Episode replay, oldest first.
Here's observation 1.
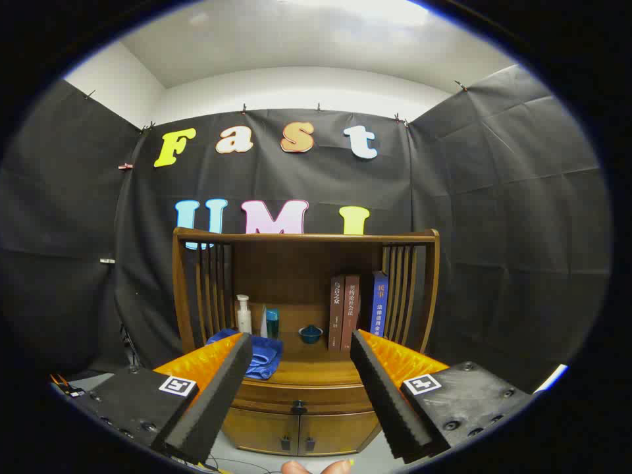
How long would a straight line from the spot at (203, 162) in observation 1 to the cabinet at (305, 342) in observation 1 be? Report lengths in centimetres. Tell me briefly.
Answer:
Looks like 116.9 cm.
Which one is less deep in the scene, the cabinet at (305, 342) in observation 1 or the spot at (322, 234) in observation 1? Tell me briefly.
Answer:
It's the spot at (322, 234) in observation 1.
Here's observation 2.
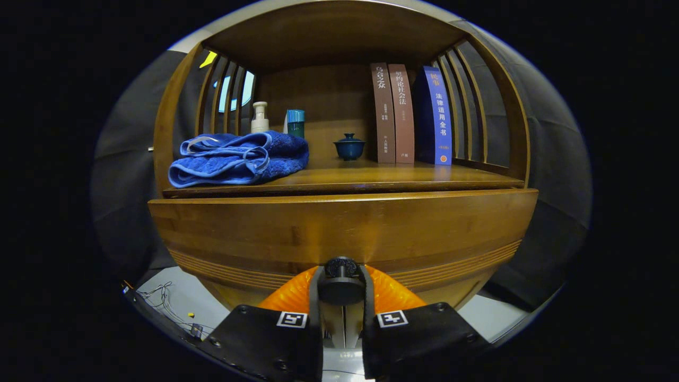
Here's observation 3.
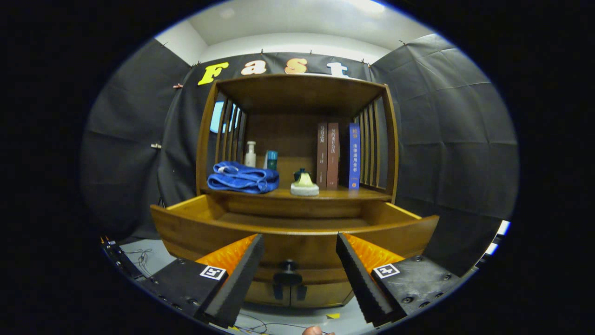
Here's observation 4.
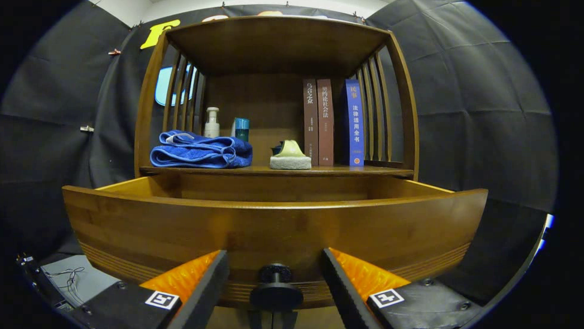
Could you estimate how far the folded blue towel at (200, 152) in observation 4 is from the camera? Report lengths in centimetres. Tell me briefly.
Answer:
30.9 cm or so.
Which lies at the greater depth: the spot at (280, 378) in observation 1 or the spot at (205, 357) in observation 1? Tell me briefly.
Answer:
That's the spot at (280, 378) in observation 1.
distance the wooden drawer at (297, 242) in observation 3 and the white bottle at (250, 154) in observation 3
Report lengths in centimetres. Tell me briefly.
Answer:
Estimated: 47.7 cm.
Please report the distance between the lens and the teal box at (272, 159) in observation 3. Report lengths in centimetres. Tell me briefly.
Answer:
56.5 cm.
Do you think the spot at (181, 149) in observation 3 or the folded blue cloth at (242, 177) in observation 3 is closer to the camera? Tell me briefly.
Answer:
The folded blue cloth at (242, 177) in observation 3 is closer.
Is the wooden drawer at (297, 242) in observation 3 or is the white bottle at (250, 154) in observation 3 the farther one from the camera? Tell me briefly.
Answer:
Farther: the white bottle
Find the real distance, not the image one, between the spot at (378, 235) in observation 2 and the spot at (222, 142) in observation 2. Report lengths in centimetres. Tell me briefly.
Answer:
approx 23.0 cm
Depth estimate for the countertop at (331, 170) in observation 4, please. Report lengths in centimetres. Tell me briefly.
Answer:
Somewhere near 33.6 cm.
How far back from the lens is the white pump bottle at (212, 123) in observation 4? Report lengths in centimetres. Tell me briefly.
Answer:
51.1 cm.
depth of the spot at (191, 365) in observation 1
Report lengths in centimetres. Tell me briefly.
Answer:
I'd estimate 7.9 cm.
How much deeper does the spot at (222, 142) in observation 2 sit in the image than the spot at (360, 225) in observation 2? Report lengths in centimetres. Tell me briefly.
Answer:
The spot at (222, 142) in observation 2 sits 5.2 cm further back.
